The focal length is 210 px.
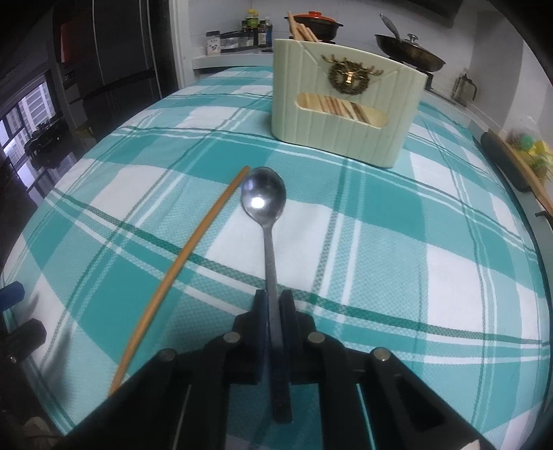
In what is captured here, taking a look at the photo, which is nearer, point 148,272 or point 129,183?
point 148,272

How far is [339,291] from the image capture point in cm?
13.0

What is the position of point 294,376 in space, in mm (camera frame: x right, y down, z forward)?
(8, 49, 65)

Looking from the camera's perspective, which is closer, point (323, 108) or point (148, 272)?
point (148, 272)

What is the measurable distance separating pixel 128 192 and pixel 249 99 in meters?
0.274

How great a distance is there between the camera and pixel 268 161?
20.8cm

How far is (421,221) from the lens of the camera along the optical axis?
168 mm

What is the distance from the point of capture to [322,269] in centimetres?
13.9

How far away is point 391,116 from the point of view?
161mm

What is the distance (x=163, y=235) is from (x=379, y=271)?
0.545 feet

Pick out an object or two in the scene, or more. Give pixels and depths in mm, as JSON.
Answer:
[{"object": "bench", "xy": [414, 242], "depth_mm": 154}, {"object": "cream utensil holder", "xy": [341, 114], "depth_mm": 182}, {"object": "spoon", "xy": [264, 200], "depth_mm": 158}, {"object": "single wooden chopstick", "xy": [186, 256], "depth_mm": 140}]

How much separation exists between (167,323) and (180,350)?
0.020 m

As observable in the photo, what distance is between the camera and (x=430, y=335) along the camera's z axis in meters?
0.108

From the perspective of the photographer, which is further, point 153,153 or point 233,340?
point 153,153

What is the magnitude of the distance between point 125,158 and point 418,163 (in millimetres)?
402

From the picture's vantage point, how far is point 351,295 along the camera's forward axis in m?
0.128

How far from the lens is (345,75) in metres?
0.143

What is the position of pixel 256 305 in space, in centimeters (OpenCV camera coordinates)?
(-0.8, 3.3, 10.3)
